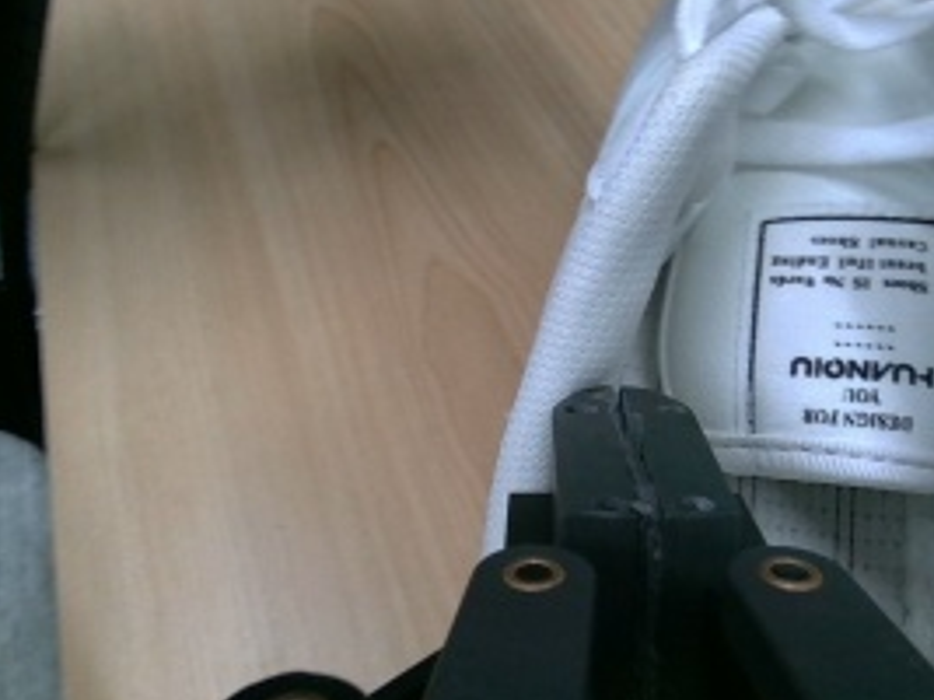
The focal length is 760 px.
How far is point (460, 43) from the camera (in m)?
0.27
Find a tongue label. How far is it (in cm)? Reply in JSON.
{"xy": [862, 369], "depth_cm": 11.0}
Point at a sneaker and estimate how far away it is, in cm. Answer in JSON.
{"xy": [886, 260], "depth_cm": 10.7}
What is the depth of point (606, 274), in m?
0.12
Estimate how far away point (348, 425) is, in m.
0.20
